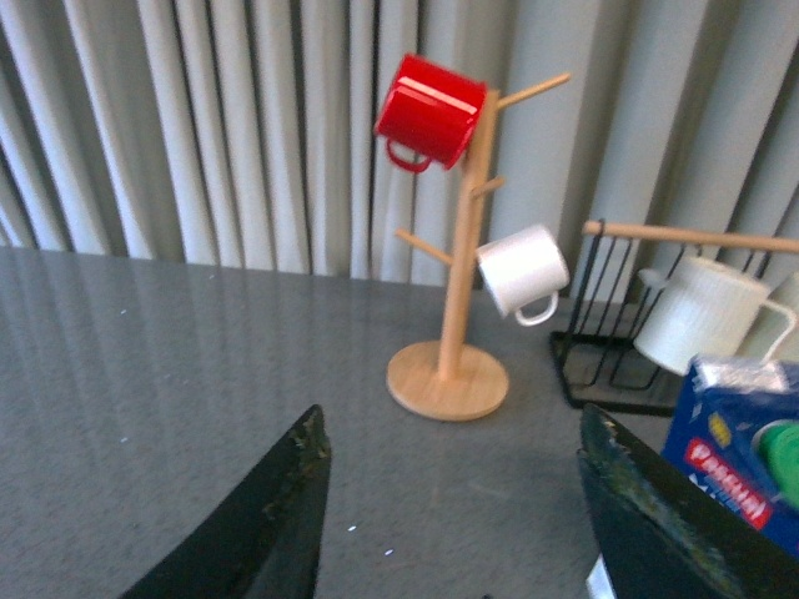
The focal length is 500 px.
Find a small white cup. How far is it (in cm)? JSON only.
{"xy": [524, 272], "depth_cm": 42.6}
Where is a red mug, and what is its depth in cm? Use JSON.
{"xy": [427, 110], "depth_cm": 35.1}
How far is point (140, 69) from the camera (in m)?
0.631
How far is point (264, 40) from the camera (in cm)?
56.6
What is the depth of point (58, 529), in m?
0.343
